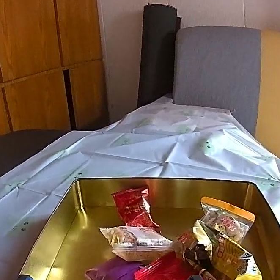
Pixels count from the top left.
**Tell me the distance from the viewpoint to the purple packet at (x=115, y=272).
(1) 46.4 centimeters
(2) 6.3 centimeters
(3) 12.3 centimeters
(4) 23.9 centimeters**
(4)

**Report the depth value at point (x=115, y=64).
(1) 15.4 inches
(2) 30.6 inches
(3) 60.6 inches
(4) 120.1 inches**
(3)

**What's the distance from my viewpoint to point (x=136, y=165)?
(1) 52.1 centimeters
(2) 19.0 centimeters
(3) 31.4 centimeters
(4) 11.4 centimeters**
(1)

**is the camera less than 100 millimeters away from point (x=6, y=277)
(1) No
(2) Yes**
(1)

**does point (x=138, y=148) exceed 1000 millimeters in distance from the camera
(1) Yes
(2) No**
(2)

